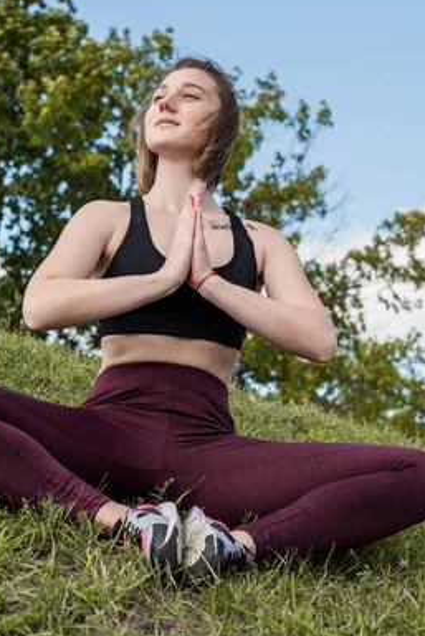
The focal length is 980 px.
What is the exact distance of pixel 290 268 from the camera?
176 inches

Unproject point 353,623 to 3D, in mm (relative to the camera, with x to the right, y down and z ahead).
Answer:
(505, 1099, 3605)

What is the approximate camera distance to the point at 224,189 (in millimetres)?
18661

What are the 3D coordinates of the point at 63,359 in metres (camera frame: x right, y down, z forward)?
(-1.11, 0.31, 7.31)

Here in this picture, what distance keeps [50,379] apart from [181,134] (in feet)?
8.62

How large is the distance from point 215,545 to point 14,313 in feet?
47.7

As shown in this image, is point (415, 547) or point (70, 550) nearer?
point (70, 550)

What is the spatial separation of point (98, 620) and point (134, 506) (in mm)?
711

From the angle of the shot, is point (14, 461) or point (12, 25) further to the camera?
point (12, 25)

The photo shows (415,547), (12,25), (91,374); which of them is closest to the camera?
(415,547)

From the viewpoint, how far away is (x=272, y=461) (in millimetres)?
3992

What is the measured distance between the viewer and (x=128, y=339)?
4208 mm

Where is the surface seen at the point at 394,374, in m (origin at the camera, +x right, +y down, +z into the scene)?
(3.35, 1.03, 18.26)

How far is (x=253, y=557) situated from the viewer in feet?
12.3

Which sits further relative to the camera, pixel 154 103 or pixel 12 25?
pixel 12 25

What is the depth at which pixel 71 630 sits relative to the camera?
3125mm

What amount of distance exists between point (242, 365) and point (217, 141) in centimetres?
1423

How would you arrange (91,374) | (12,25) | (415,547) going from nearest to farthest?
(415,547) < (91,374) < (12,25)

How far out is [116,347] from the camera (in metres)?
4.25

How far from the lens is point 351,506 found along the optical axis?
12.6 feet

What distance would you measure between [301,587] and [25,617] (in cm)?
112

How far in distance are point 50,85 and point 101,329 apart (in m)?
13.2

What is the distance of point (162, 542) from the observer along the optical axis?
3500 millimetres
